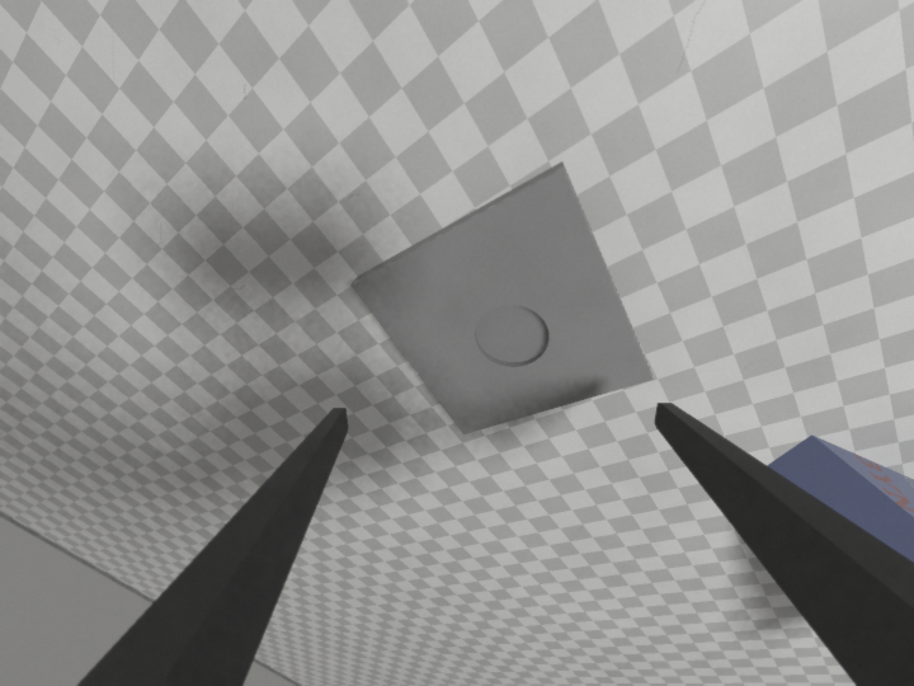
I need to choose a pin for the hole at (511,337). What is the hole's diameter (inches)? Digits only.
1.1
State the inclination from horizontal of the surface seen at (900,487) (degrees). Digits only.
90
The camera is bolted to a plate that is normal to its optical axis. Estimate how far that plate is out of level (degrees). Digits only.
36
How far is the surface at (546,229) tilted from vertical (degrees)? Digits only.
90
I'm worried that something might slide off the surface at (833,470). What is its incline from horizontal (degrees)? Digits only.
48
